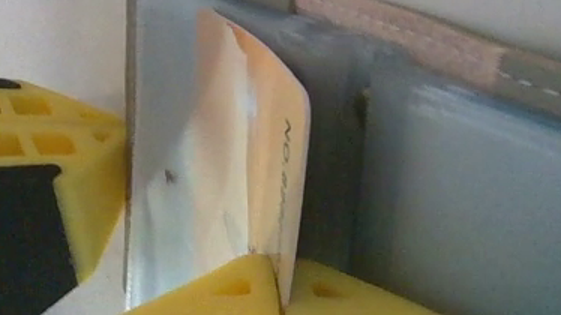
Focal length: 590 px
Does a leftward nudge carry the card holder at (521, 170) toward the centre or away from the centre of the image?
toward the centre
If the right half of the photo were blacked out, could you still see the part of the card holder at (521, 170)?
no
